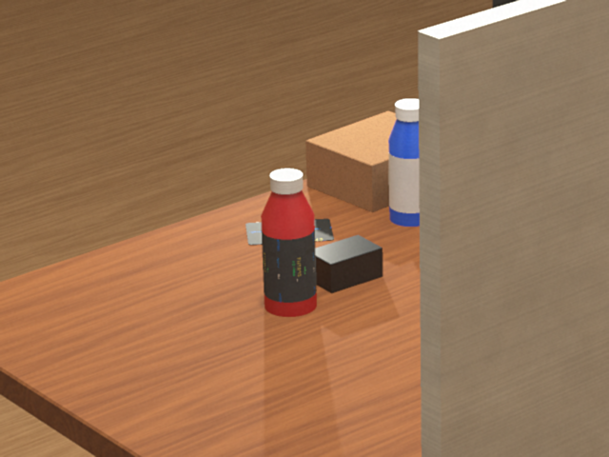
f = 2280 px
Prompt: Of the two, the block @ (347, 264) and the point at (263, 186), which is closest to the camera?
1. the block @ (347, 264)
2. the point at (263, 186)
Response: 1. the block @ (347, 264)

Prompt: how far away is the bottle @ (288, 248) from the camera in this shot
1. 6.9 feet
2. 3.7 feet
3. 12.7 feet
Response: 1. 6.9 feet

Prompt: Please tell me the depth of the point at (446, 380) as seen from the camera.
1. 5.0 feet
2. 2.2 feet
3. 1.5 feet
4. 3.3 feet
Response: 1. 5.0 feet

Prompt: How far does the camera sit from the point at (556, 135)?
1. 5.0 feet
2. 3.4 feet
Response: 1. 5.0 feet

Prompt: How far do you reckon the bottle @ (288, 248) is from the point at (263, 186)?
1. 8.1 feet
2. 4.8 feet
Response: 1. 8.1 feet

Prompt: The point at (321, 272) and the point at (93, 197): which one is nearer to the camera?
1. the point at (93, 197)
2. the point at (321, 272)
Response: 2. the point at (321, 272)

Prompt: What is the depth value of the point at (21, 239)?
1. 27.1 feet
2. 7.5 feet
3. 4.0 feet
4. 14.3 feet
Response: 4. 14.3 feet

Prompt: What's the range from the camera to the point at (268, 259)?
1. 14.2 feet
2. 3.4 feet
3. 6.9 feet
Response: 3. 6.9 feet

